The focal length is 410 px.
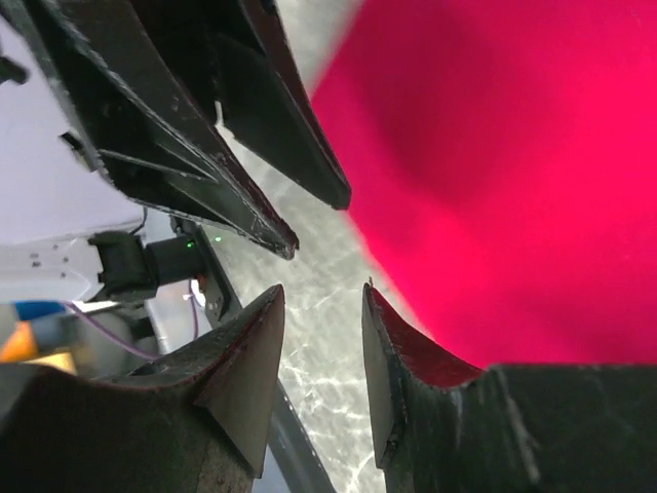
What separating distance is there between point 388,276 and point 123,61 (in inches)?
7.66

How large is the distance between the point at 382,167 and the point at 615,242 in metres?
0.132

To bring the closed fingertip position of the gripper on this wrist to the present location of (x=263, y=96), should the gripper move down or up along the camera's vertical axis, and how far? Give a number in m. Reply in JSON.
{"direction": "up", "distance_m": 0.077}

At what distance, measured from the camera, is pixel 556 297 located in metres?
0.177

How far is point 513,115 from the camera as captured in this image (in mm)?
173

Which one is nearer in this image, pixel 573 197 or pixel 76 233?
pixel 573 197

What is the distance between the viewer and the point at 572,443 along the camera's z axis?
0.030 metres

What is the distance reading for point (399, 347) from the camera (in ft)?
0.288

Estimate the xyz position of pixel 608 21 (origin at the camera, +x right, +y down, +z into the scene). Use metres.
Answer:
(0.095, -0.078, 0.139)

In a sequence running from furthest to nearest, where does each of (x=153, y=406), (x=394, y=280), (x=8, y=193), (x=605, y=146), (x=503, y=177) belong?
1. (x=8, y=193)
2. (x=394, y=280)
3. (x=503, y=177)
4. (x=605, y=146)
5. (x=153, y=406)

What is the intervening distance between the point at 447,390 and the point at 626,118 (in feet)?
0.482

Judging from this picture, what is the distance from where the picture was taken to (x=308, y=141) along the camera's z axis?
6.17 inches

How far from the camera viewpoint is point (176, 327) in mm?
845

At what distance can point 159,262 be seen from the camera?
52.8cm

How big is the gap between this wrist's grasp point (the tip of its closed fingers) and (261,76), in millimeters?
85

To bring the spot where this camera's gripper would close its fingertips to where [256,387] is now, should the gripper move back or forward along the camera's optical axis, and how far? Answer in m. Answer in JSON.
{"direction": "back", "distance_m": 0.048}

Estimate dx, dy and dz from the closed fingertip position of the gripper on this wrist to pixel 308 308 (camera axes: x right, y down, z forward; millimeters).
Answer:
(-20, 40, 219)

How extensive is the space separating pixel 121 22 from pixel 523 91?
0.491 feet

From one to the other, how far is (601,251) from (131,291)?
49.6cm

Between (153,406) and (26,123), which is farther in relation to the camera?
(26,123)

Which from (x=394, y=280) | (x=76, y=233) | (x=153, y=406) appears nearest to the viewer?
(x=153, y=406)

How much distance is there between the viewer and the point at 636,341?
155 mm

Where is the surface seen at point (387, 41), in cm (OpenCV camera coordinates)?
(2.8, -11.1, 22.0)

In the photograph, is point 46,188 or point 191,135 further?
point 46,188

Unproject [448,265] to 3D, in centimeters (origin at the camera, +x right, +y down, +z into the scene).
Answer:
(6.2, 1.2, 22.4)

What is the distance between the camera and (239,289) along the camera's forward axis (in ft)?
1.635

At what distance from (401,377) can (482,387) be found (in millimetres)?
36
